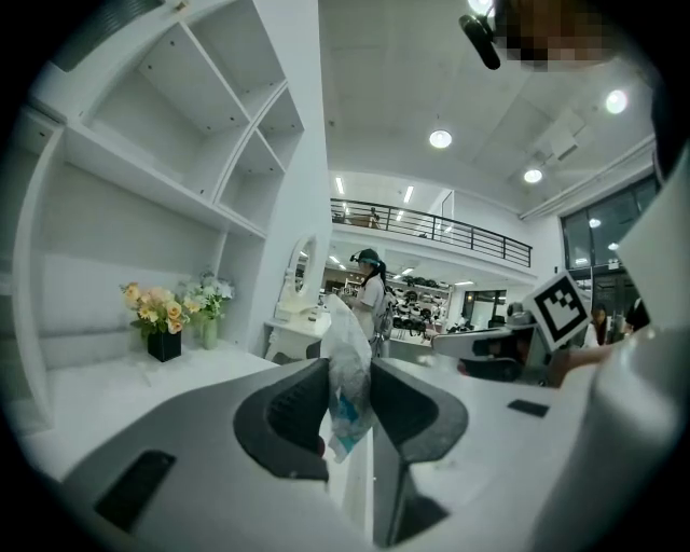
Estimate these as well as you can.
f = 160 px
> Looking at this photo, what's the depth of the surface at (x=291, y=323)?
1: 1.2 m
2: 2.0 m
3: 3.3 m
1
> Looking at this photo, what's the depth of the surface at (x=466, y=266)?
1: 4.1 m
2: 1.0 m
3: 8.2 m
4: 2.0 m
1
> Looking at this photo, what's the depth of the surface at (x=199, y=232)?
1: 0.9 m
2: 0.5 m
2
